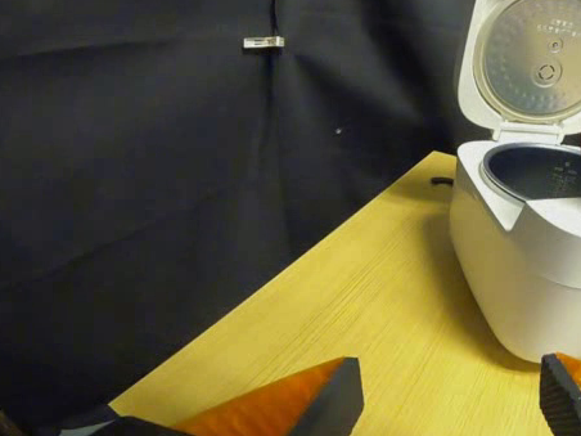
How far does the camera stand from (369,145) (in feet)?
3.065

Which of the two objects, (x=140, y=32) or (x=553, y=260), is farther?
(x=140, y=32)

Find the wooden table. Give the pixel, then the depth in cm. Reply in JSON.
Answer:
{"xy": [379, 273], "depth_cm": 49.4}

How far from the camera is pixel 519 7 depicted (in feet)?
1.168

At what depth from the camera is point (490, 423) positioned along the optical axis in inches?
11.21

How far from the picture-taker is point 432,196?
2.175 ft

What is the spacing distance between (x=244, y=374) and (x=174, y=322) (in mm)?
653

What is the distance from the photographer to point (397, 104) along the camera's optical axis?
84.6 cm

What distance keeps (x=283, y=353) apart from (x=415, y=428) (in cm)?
15.1

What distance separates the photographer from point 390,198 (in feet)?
2.189

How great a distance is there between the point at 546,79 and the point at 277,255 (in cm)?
81.6

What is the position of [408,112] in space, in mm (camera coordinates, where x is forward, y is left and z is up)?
(845, -250, 263)

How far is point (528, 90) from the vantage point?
43.1cm

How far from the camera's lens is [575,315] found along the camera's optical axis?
0.263 metres

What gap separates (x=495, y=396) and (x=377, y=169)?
0.721 meters

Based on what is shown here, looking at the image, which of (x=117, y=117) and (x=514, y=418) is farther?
(x=117, y=117)

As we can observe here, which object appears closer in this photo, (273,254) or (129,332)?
(129,332)

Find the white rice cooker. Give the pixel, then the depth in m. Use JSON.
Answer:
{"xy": [579, 278], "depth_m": 0.241}

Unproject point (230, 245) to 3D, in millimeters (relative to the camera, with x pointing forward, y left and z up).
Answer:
(1022, 152, -76)
